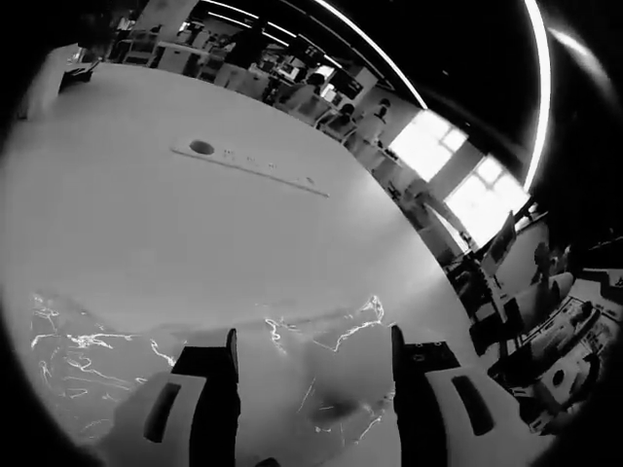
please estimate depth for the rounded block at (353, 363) 12.8 cm
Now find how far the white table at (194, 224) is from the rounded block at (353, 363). 18.2 cm
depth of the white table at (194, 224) 17.1 cm
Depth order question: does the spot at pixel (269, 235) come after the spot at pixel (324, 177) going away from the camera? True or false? False
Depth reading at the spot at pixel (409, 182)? 433.8 cm
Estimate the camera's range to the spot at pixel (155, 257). 12.6 cm
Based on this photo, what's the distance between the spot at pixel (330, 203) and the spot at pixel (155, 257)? 30.9 cm
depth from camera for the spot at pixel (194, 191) 19.7 cm
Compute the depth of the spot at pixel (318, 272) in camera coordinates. 23.3 cm
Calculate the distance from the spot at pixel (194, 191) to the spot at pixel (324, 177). 31.9 cm
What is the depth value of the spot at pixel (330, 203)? 38.3 cm
